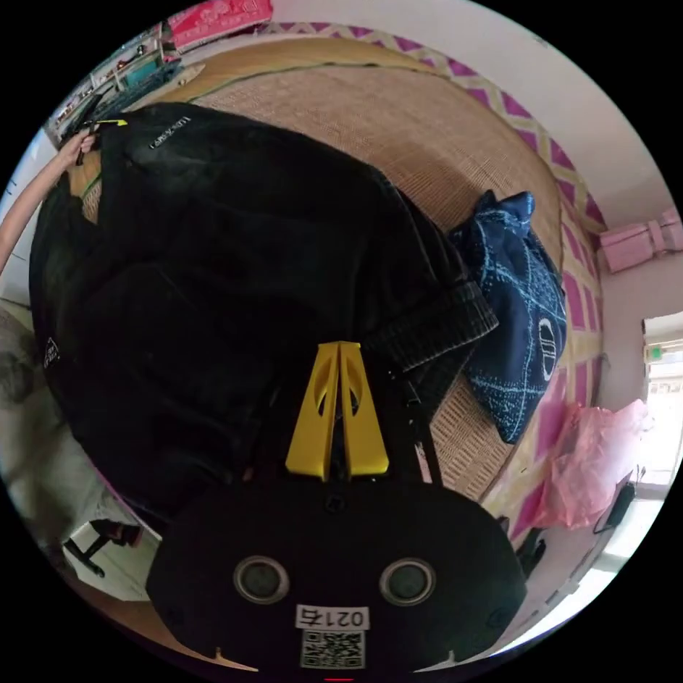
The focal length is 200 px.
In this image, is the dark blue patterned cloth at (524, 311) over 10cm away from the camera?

Yes.

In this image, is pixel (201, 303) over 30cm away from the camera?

No.

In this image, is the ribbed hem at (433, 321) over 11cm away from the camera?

Yes.

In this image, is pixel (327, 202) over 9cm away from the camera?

Yes.

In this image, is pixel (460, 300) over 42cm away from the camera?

No.

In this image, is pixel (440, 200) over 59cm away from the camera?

No.

